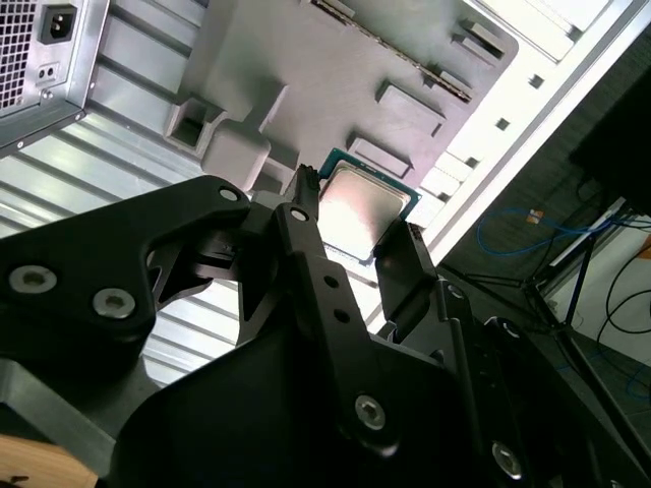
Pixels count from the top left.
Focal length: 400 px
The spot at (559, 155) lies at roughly 122 centimeters from the camera.
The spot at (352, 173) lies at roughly 14 centimeters from the camera.
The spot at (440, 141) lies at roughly 34 centimeters from the camera.
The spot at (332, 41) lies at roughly 30 centimeters from the camera.
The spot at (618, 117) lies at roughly 113 centimeters from the camera.
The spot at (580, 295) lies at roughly 133 centimeters from the camera.
